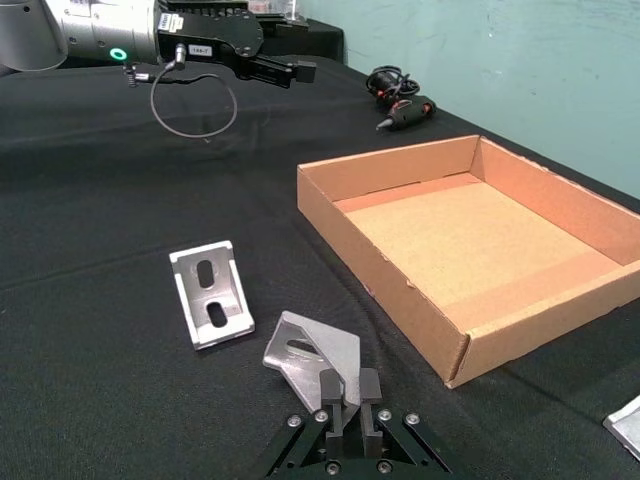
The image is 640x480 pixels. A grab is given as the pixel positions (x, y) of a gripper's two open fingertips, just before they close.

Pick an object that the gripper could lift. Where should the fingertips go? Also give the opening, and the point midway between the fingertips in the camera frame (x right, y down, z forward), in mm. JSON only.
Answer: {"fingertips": [[162, 307], [256, 285]], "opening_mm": 56, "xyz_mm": [-65, 33, 238]}

